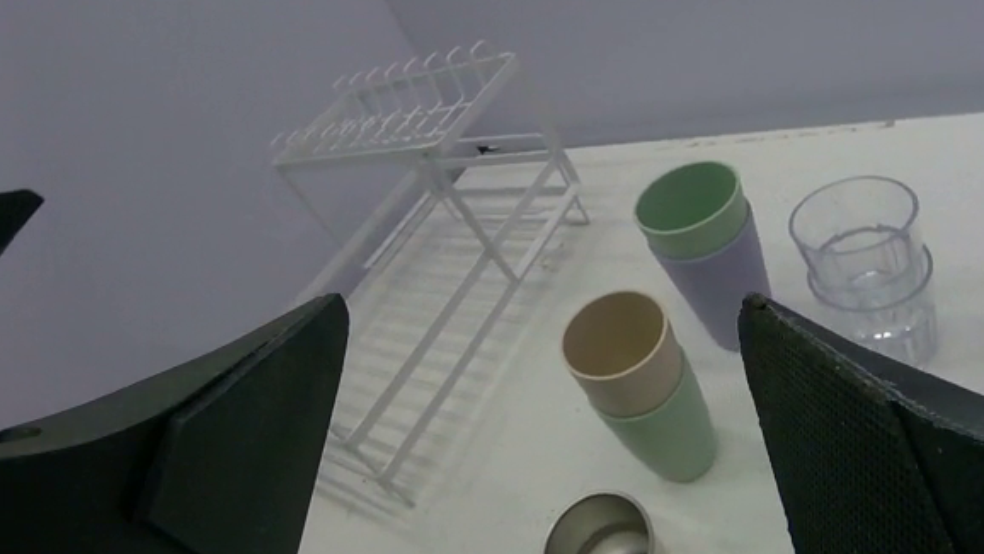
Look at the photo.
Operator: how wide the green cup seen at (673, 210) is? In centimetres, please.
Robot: approx. 8.4 centimetres
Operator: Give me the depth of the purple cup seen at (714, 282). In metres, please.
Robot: approx. 0.519 metres
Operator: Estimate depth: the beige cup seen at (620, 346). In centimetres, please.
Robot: approx. 50.1 centimetres
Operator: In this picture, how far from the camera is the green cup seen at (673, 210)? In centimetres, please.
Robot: approx. 56.1 centimetres
